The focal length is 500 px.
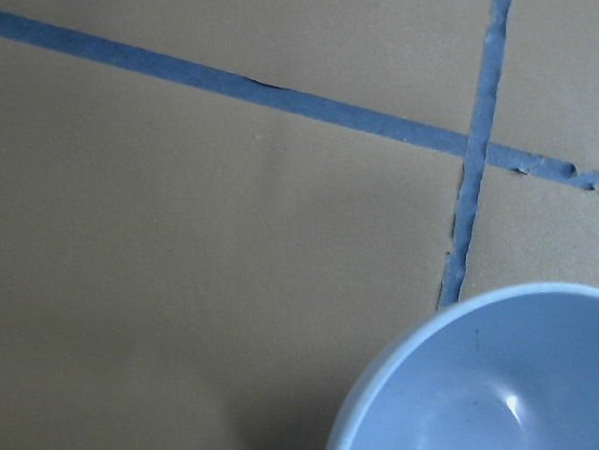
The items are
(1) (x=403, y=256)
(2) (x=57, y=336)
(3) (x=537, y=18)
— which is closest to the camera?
(2) (x=57, y=336)

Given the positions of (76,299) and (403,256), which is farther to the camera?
(403,256)

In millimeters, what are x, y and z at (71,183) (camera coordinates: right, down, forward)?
(-86, -16, 188)

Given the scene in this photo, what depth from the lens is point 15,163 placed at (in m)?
0.18

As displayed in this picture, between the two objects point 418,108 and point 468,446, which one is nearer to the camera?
point 468,446

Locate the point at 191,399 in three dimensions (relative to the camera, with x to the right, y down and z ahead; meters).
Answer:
(-0.041, 0.067, 0.190)

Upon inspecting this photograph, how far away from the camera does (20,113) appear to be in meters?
0.19

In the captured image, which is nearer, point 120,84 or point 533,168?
point 120,84

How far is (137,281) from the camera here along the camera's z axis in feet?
0.62

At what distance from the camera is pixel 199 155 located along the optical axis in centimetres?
19.8

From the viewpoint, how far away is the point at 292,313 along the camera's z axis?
0.20m

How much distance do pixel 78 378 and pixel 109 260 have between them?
0.04 metres

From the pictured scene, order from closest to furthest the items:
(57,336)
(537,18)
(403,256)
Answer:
(57,336) → (403,256) → (537,18)

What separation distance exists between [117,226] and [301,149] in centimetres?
7.8

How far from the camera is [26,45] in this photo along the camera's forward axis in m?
0.19

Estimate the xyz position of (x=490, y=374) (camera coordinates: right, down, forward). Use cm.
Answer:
(7.2, 5.7, 19.2)

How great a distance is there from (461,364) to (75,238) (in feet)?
0.50

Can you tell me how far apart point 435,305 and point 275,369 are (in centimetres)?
7.2

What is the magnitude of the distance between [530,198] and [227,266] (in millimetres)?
135

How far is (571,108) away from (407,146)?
0.08m

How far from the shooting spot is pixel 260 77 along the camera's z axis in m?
0.20

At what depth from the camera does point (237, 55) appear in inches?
8.03

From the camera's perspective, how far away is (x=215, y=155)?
0.20m
